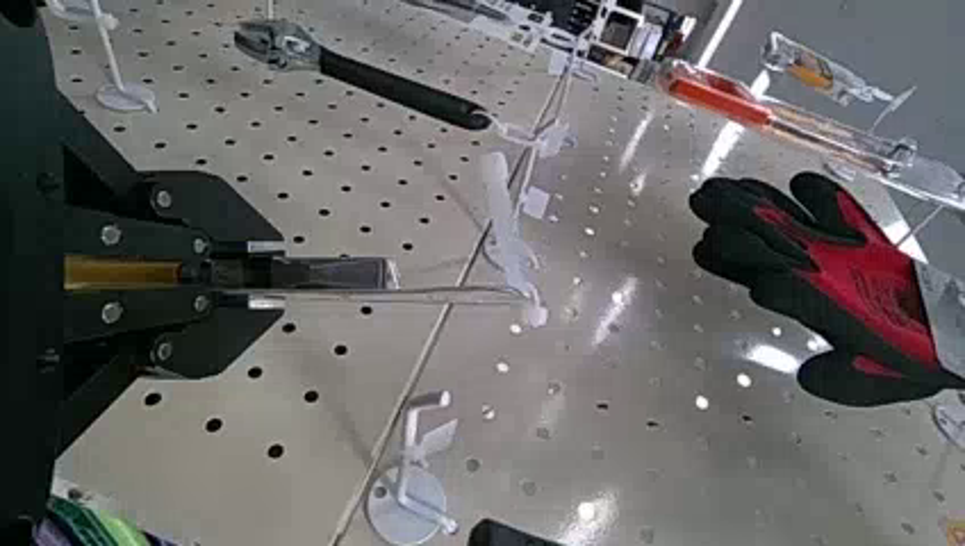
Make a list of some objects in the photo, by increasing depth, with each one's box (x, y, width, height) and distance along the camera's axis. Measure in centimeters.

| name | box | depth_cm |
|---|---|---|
| white metal pegboard hook | [366, 391, 94, 155] | 20.2 |
| red and black glove | [690, 173, 275, 234] | 26.2 |
| black plastic part | [319, 48, 173, 84] | 26.3 |

